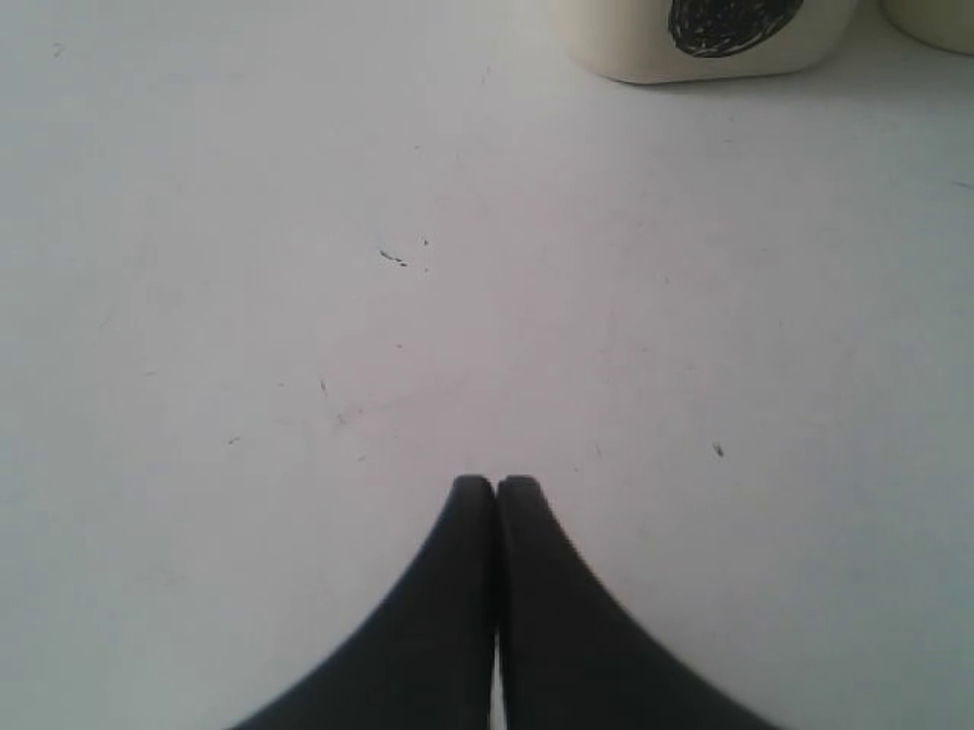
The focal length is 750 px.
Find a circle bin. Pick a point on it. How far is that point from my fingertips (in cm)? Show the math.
Where the fingertips would meet: at (494, 530), depth ≈ 12.0 cm
Circle bin: at (717, 29), depth ≈ 37.0 cm
Forward = object depth - fingertip depth = 37.0 - 12.0 = 25.0 cm
Right of the fingertips ≈ 11.3 cm
Down from the fingertips ≈ -18.0 cm
Straight-line distance = sqrt(forward^2 + right^2 + down^2) = sqrt(25.0^2 + 11.3^2 + (-18.0)^2) = 32.8 cm
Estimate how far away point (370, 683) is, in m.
0.065
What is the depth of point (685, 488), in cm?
24.0
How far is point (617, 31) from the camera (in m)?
0.374
